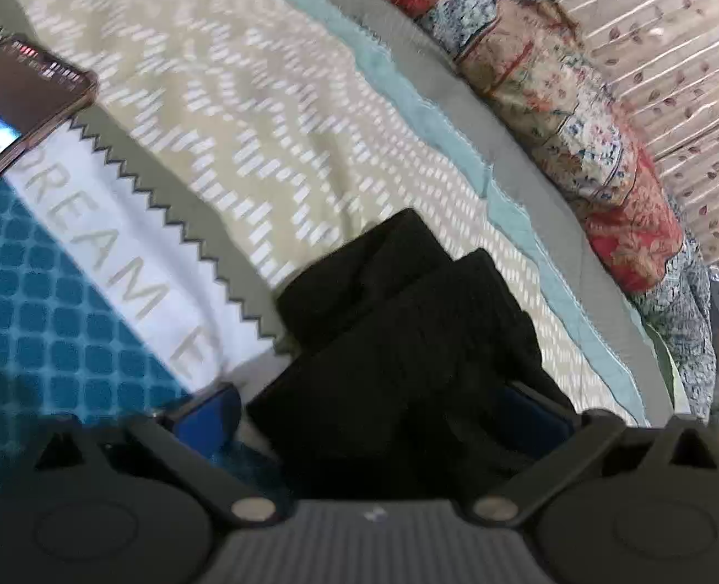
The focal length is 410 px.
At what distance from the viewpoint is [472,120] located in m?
0.454

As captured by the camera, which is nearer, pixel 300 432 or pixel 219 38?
pixel 300 432

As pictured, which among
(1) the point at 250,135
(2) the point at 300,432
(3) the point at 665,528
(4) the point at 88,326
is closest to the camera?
(3) the point at 665,528

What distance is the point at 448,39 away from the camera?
471 mm

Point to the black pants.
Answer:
[419, 353]

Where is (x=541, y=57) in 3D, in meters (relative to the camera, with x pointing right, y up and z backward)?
(0.268, 0.350, -0.495)

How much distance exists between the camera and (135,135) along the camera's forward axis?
0.141 meters

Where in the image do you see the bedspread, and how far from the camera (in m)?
(265,144), 0.187 m

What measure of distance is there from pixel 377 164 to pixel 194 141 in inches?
4.93

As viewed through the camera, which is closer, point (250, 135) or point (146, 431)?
point (146, 431)

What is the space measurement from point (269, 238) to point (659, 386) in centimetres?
78.7

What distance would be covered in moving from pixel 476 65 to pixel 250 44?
38.4cm

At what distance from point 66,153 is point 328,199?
12.4 centimetres

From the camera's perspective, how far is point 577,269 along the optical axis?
1.646 ft

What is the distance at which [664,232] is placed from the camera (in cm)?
58.7

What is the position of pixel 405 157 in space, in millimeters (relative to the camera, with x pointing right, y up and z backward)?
(33, 99, -290)

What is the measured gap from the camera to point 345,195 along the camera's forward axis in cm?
20.9

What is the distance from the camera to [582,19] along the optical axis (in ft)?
2.788

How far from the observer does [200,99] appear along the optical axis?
17.2 cm
